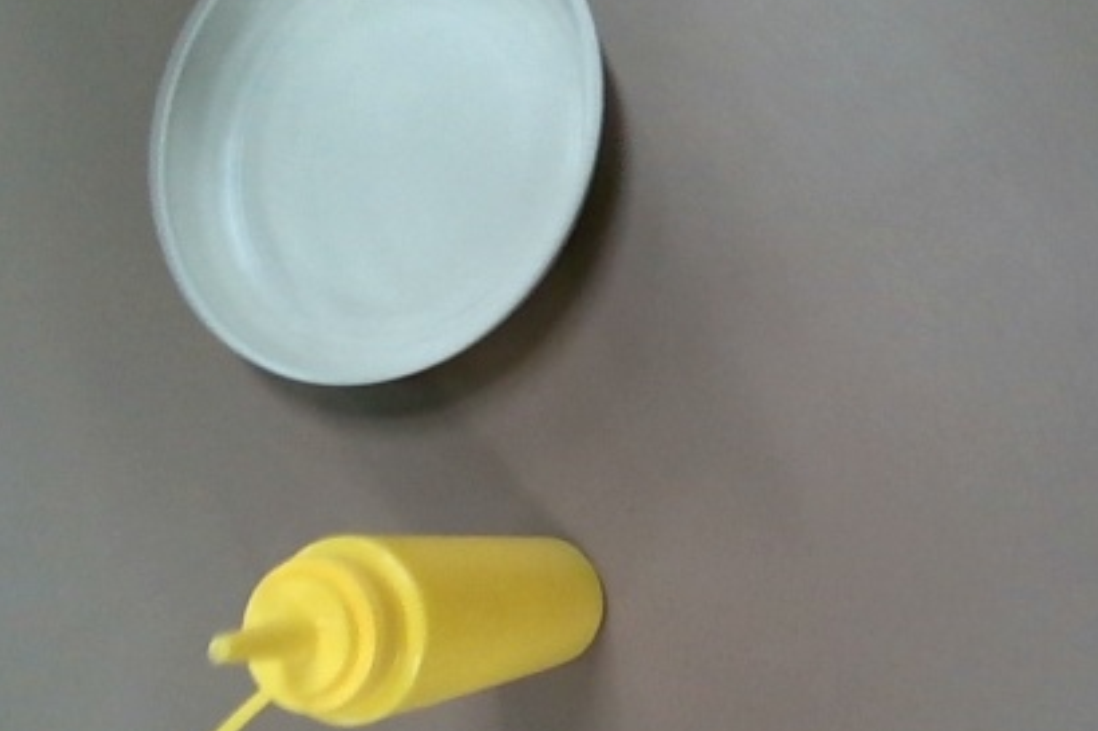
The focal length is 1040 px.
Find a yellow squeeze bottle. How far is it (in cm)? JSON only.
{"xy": [365, 630], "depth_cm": 25.3}
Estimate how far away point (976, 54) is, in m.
0.364
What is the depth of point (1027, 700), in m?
0.340
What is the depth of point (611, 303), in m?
0.399
